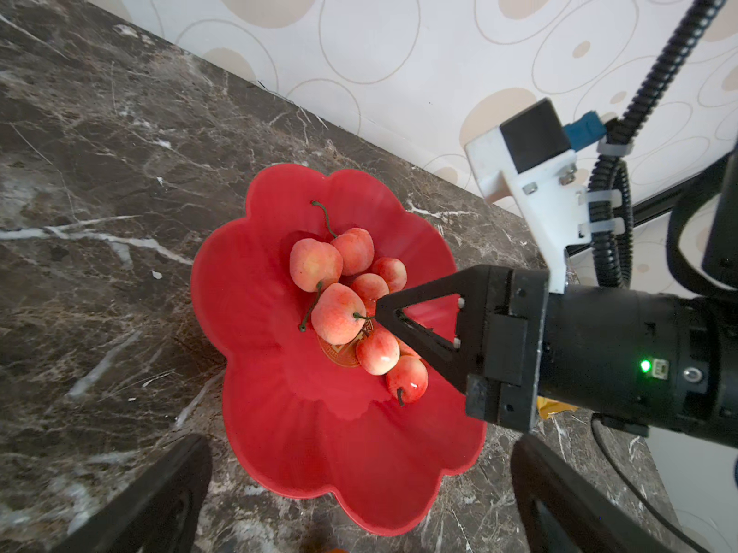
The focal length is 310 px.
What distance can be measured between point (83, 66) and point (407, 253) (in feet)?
0.985

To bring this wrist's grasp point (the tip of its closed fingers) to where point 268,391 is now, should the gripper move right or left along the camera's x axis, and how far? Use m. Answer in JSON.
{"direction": "left", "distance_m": 0.062}

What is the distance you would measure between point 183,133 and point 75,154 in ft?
0.249

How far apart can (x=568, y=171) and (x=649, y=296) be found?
65 mm

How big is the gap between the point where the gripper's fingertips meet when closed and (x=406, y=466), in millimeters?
149

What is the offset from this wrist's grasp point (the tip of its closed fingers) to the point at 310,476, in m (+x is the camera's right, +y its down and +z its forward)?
(-0.030, 0.053, 0.074)

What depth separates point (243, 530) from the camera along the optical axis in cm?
18.0

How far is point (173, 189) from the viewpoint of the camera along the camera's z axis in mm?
232

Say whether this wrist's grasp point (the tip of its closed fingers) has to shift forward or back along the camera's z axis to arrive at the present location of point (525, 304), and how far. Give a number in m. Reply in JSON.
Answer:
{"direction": "forward", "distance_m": 0.036}

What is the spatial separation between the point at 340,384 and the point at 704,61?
1.879 ft

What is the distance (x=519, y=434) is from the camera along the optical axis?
1.182 ft

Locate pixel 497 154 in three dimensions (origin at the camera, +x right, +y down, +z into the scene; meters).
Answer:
(0.069, -0.062, 0.169)

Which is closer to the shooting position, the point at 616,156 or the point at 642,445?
the point at 616,156

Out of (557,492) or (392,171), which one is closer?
(557,492)

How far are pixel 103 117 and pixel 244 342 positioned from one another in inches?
7.53

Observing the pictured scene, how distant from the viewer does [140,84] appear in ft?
0.815

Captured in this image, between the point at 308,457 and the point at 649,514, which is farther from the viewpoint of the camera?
the point at 649,514

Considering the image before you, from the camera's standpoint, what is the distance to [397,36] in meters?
0.331

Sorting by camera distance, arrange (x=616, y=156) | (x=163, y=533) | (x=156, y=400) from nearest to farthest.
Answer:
(x=163, y=533)
(x=616, y=156)
(x=156, y=400)

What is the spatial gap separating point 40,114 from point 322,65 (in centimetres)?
25.0

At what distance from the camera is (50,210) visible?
182 millimetres

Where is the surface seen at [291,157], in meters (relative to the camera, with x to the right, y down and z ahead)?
(-0.080, -0.115, 0.317)

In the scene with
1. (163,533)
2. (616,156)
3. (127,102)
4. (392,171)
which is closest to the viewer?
(163,533)

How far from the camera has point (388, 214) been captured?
30.7cm

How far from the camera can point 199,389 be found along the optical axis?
0.193m

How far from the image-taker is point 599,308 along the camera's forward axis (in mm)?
145

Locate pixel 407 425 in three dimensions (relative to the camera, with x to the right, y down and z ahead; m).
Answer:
(0.031, 0.113, 0.253)
